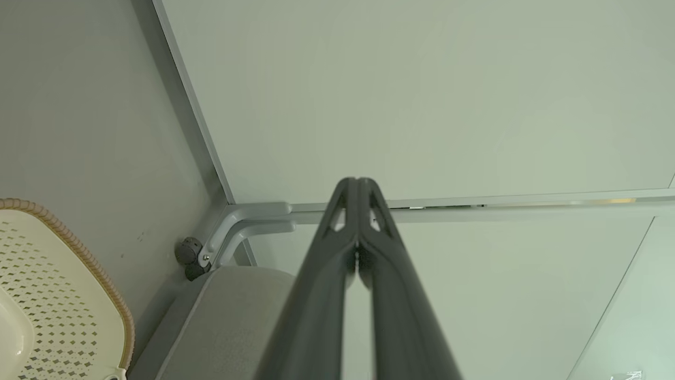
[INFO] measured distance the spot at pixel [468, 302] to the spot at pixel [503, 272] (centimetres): 17.6
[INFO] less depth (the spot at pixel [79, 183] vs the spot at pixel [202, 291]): spot at pixel [79, 183]
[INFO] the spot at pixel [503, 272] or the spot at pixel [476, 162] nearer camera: spot at pixel [476, 162]
